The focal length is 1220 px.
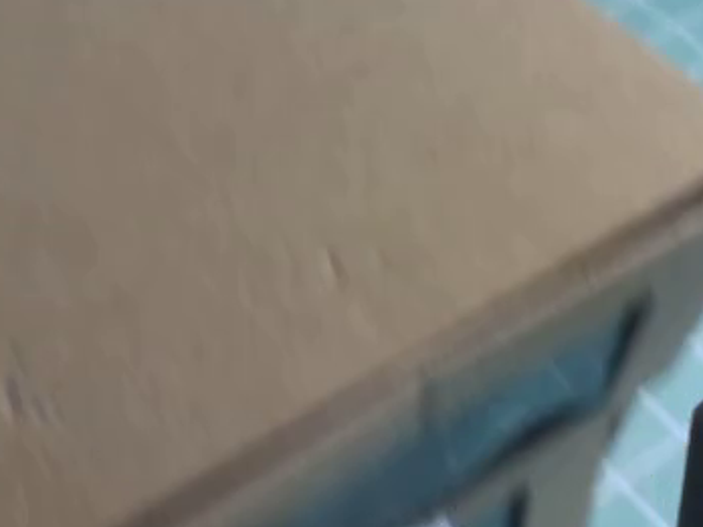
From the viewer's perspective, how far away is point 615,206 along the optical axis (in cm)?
37.2

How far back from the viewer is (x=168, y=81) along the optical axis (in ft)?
1.296

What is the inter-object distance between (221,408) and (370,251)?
0.068 meters

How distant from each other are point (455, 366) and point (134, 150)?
0.119 meters

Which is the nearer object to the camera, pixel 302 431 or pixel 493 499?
pixel 302 431

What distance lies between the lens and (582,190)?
37.5 centimetres

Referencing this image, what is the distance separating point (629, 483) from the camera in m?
0.629

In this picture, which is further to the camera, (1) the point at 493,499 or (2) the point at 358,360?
(1) the point at 493,499

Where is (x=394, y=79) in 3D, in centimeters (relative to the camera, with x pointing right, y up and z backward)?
(1.4, 6.1, -40.2)

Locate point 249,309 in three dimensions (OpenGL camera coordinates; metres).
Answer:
(-0.028, -0.013, -0.340)

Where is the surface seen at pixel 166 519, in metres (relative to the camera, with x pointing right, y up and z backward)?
(-0.046, -0.064, -0.305)

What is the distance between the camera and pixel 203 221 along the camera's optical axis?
0.358 meters

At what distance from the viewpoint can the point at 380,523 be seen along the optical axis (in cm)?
40.5

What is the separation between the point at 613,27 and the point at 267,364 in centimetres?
18.3

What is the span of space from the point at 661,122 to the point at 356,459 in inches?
5.89

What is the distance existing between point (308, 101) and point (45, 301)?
11.0 cm

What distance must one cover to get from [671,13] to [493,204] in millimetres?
537

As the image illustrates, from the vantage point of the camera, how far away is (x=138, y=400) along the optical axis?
1.048ft

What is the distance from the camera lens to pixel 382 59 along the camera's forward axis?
40.8cm

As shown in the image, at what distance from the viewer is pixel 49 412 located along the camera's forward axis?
316 mm
